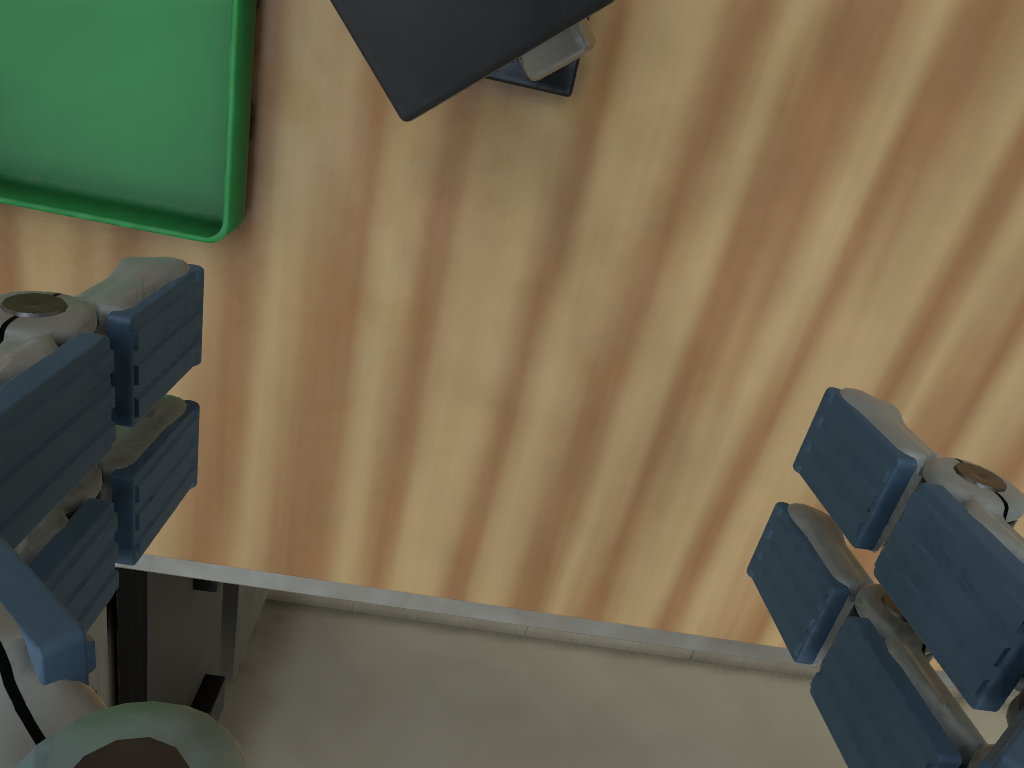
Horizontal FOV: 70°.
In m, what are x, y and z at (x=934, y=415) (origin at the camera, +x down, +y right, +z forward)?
(0.017, 0.231, 0.399)

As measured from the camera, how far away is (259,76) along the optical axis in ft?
1.043

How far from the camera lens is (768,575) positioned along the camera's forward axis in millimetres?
155

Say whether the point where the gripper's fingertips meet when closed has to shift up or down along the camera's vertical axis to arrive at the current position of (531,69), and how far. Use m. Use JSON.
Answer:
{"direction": "up", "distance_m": 0.087}

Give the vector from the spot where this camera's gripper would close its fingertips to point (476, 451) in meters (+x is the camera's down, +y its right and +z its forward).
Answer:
(0.027, -0.018, 0.253)

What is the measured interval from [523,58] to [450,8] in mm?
33

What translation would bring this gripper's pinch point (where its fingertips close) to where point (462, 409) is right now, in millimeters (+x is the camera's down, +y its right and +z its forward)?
(4, -25, 242)

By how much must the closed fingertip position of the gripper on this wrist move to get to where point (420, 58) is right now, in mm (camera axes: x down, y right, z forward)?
(-81, -18, 10)

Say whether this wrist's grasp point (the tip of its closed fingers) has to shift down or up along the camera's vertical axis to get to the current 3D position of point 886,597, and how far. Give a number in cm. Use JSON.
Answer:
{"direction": "down", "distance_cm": 2.8}

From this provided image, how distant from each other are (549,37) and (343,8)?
0.047 meters

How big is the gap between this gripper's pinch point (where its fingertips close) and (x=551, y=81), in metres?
0.216

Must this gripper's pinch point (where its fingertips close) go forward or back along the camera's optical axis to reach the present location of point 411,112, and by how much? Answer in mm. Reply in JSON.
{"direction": "forward", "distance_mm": 18}

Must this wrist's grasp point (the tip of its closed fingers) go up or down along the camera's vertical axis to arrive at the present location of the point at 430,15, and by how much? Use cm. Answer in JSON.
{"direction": "up", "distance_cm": 8.7}

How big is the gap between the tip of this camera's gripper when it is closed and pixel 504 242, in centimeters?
21.8

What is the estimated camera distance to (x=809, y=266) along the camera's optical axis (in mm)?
361

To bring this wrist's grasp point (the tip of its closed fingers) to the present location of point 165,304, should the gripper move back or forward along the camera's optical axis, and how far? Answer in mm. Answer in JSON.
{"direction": "back", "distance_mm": 31}

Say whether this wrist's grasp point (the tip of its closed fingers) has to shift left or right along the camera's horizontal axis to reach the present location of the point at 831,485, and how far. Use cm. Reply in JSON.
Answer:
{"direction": "right", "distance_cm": 6.1}

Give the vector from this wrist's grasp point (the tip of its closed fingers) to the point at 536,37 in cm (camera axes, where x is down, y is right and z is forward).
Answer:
(-8.0, 0.6, -0.2)

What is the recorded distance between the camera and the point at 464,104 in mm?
325
